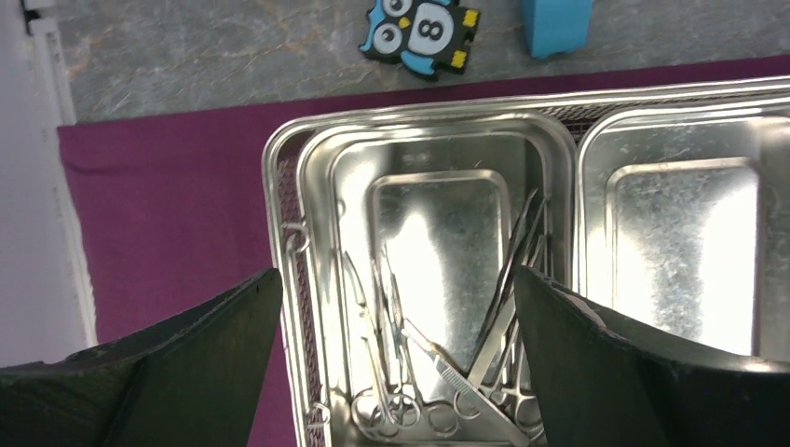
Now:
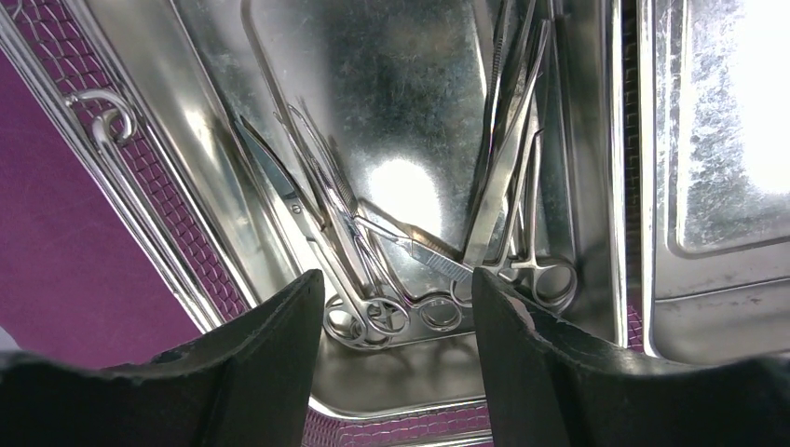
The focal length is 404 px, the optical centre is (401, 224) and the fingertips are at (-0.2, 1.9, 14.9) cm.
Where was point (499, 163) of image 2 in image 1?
[503, 312]
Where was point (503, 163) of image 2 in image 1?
[506, 312]
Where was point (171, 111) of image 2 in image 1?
[317, 239]
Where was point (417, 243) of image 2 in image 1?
[439, 356]
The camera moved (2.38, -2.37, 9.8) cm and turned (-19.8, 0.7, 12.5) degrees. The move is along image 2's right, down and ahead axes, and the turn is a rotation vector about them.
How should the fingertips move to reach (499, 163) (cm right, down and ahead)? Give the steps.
Match in image 1: (503, 312)
Lens distortion: small, but the point shifts too little to triangulate reliably
Depth by eye ≈ 17.4 cm
Right of the camera = (x − centre x) × depth / focal length = (499 − 401) × 17.4 / 404 = 4.2 cm
Down from the camera = (y − centre y) × depth / focal length = (163 − 224) × 17.4 / 404 = -2.6 cm
Offset = (right, down, depth) − fingertips = (4.2, -2.6, 17.4) − (-0.2, 1.9, 14.9) = (4.4, -4.5, 2.5) cm
Would the fingertips close on that exact spot? no
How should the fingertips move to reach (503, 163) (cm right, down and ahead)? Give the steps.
Match in image 1: (506, 312)
Lens distortion: small, but the point shifts too little to triangulate reliably
Depth by eye ≈ 17.4 cm
Right of the camera = (x − centre x) × depth / focal length = (503 − 401) × 17.4 / 404 = 4.4 cm
Down from the camera = (y − centre y) × depth / focal length = (163 − 224) × 17.4 / 404 = -2.6 cm
Offset = (right, down, depth) − fingertips = (4.4, -2.6, 17.4) − (-0.2, 1.9, 14.9) = (4.6, -4.5, 2.5) cm
Would the fingertips close on that exact spot? no
